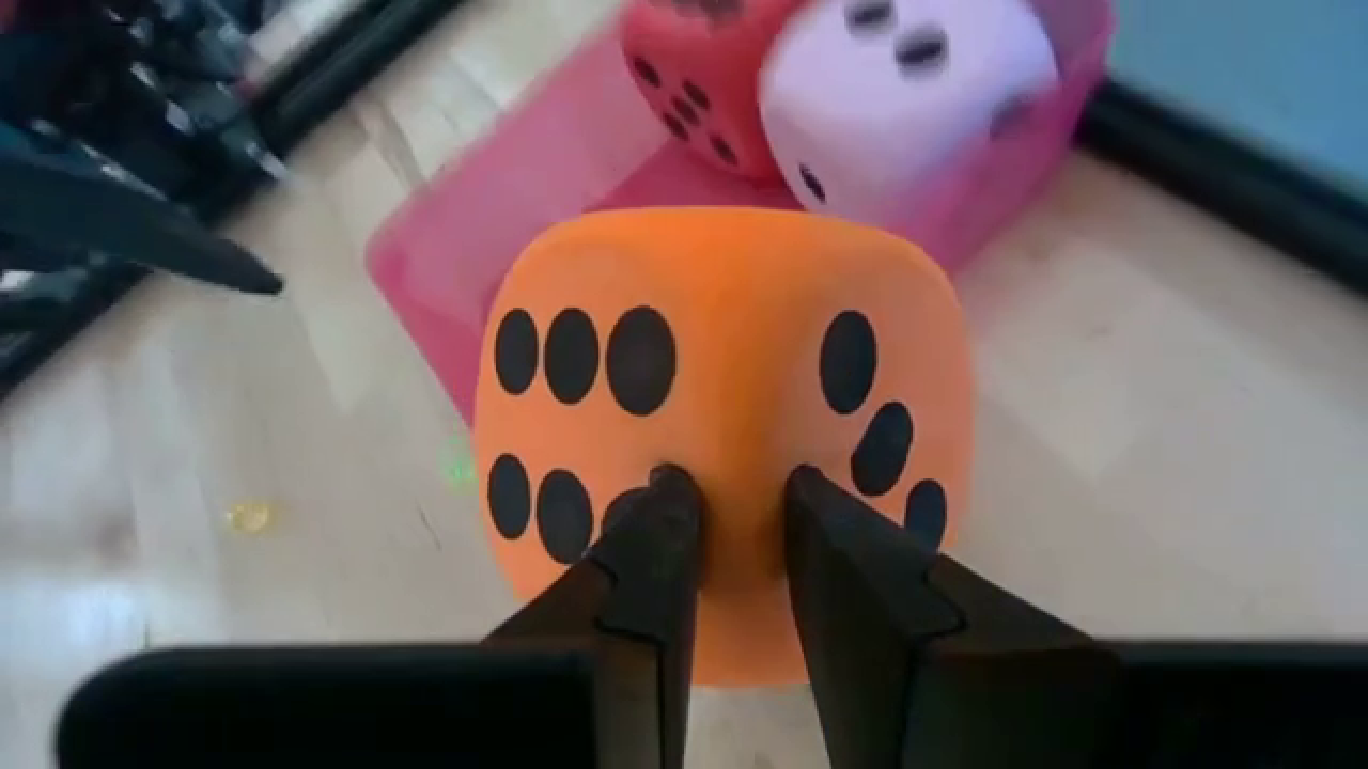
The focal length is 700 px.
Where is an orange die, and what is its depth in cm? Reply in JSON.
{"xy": [729, 342], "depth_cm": 9.9}
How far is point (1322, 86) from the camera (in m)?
0.25
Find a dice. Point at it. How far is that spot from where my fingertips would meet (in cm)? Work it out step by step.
Where the fingertips would meet: at (750, 502), depth ≈ 10.9 cm
Dice: at (900, 77), depth ≈ 21.5 cm
Forward = object depth − fingertip depth = 21.5 − 10.9 = 10.6 cm
Right of the fingertips ≈ 5.7 cm
Down from the fingertips ≈ -11.4 cm
Total distance = √(forward² + right² + down²) = √(10.6² + 5.7² + (-11.4)²) = 16.6 cm
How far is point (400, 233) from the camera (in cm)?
41.1
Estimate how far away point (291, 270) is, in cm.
43.8
